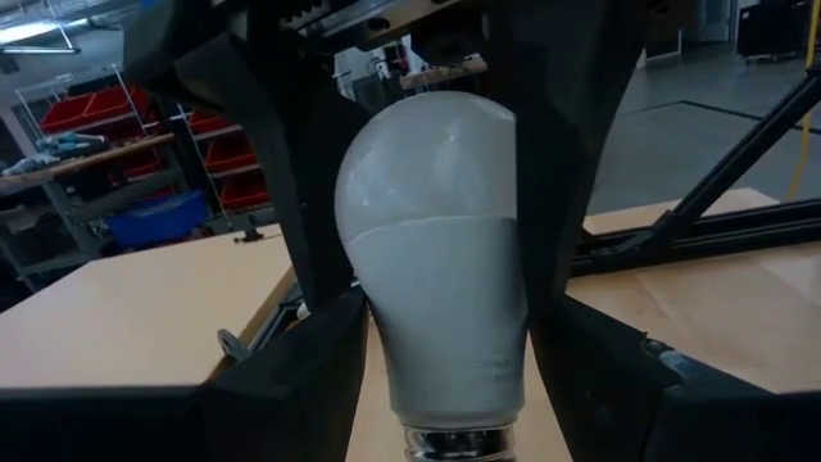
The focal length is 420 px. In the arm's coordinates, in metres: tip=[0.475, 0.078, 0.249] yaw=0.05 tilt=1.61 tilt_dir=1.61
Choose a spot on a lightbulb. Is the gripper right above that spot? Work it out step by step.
Lightbulb: at (430, 257)
Where the gripper would land: (451, 306)
Gap right in the picture ≈ -0.002 m
Gap up in the picture ≈ -0.019 m (as if seen from straight overhead; perspective puts the point's pixel above the landing spot)
Picture right, in the arm's axes = (cos(yaw), sin(yaw)) = (cos(0.05), sin(0.05)) = (0.999, 0.050)
Picture up, in the arm's axes = (-sin(yaw), cos(yaw)) = (-0.050, 0.999)
Move = gap right × picture right + gap up × picture up = -0.002 × (0.999, 0.050) + (-0.019) × (-0.050, 0.999) = (-0.001, -0.019) m
Goal = tip + move = (0.475, 0.078) + (-0.001, -0.019) = (0.474, 0.059) m
Length of the move = √((-0.001)² + (-0.019)²) = 0.019 m
Lined up (within 0.02 m)? 0.019 < 0.02, so yes
